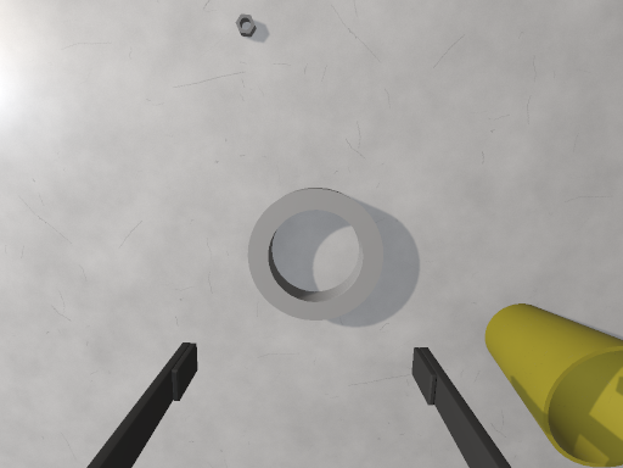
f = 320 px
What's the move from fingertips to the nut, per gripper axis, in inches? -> Left: 1.9 inches, up: 7.1 inches and forward: 6.4 inches
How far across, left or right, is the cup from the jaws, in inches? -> Right: 8.4 inches
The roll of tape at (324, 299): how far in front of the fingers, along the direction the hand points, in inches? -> 5.8 inches
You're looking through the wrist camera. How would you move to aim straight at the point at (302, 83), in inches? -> Left: 0.2 inches and up: 5.4 inches
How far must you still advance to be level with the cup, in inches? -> 4.5 inches
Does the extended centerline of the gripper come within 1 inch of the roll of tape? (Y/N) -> N
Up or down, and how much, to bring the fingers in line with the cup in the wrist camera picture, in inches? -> Down: 4.1 inches
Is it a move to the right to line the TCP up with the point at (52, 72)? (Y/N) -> N
